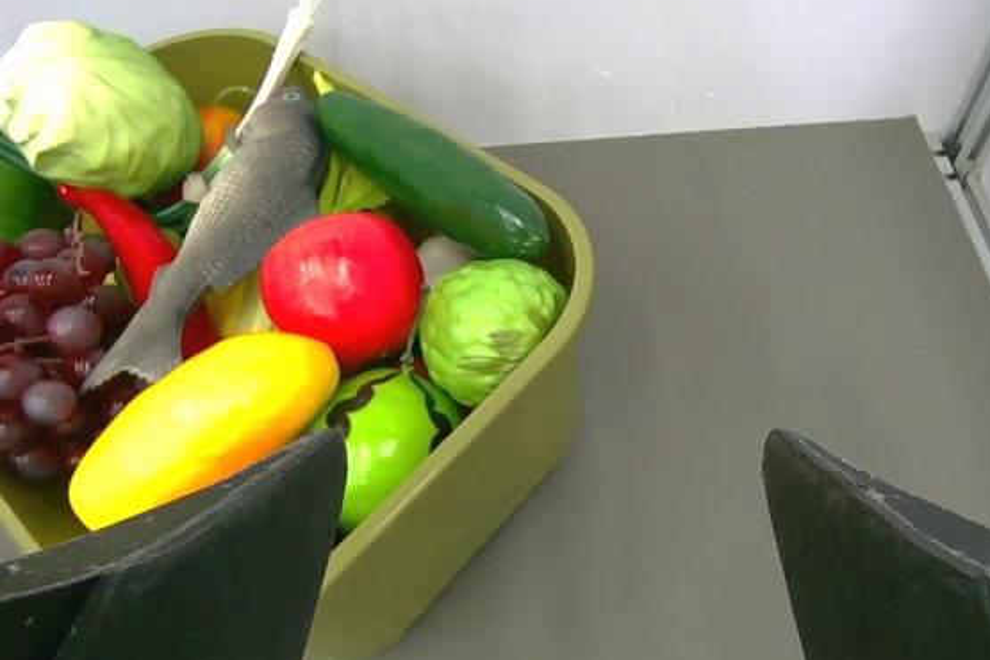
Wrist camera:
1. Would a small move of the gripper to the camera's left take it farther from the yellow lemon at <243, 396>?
no
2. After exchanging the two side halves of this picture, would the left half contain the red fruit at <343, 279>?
no
